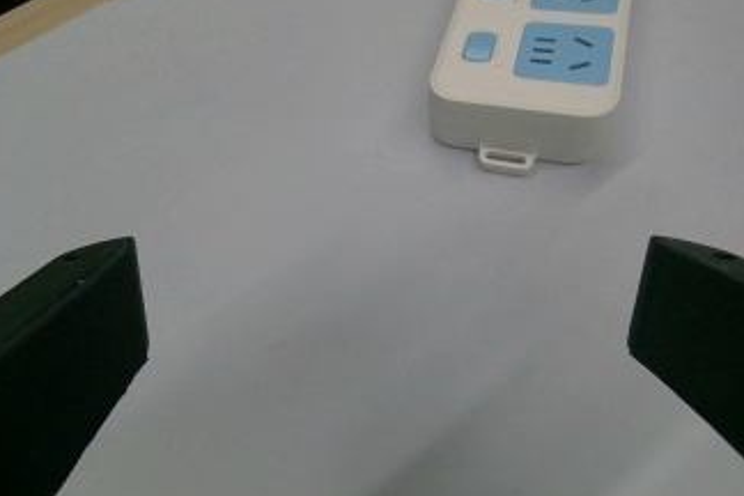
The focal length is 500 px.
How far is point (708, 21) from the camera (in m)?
0.233
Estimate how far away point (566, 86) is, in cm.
18.7
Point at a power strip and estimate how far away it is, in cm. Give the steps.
Pixel: (524, 81)
Edges: (432, 73), (621, 73)
Size in pixels = 621 - 432 = 189 px
Real size: about 7.0 cm
Distance = focal length * real size / size in pixels = 500 * 7.0 / 189 = 18.5 cm
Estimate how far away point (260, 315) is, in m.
0.191
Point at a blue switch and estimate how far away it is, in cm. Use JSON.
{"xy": [481, 40], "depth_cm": 20.6}
